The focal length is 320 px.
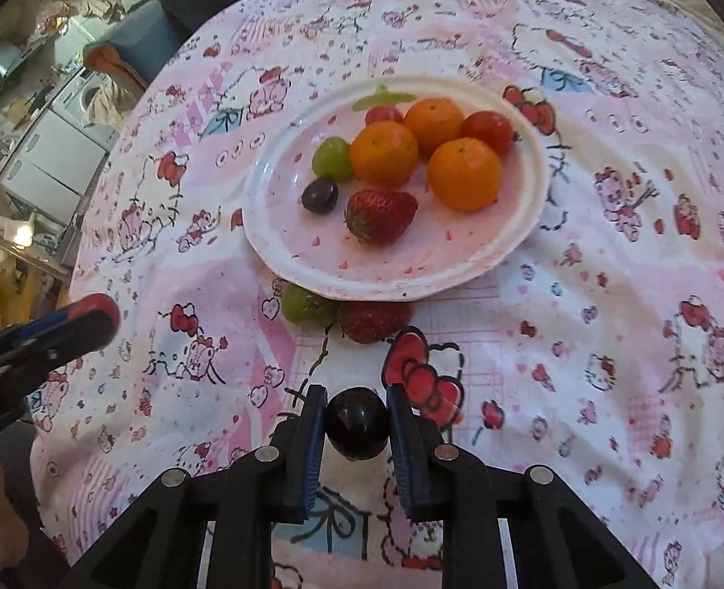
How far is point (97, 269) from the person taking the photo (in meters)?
0.252

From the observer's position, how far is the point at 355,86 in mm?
224

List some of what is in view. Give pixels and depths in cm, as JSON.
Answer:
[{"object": "loose red strawberry", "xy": [373, 320], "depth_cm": 15.6}, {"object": "white round paper plate", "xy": [477, 273], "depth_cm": 13.8}, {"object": "loose green grape", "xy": [304, 305], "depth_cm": 16.2}, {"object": "small round dark purple-black grape", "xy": [355, 429], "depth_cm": 9.9}, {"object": "pink cartoon-print bedspread", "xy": [600, 291], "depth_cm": 12.7}]

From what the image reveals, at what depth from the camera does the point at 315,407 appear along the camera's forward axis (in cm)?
10.1

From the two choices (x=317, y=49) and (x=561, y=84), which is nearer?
(x=561, y=84)

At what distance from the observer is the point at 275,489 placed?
6.7cm

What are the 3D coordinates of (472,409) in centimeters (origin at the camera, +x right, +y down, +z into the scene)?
(5.2, 5.3, 13.4)

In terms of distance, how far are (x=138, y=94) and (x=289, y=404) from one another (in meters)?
0.570

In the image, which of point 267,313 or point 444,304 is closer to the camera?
point 444,304

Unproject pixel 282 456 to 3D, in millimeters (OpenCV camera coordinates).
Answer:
(-22, 44, 77)

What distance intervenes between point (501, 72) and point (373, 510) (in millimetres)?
302

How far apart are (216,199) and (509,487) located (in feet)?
0.907

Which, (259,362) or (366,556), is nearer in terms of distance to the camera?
(366,556)

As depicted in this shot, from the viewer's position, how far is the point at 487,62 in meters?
0.194

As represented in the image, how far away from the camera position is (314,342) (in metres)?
0.181

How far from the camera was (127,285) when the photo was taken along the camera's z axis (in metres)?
0.218

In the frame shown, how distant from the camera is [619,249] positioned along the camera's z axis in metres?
0.134

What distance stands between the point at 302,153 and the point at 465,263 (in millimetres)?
158
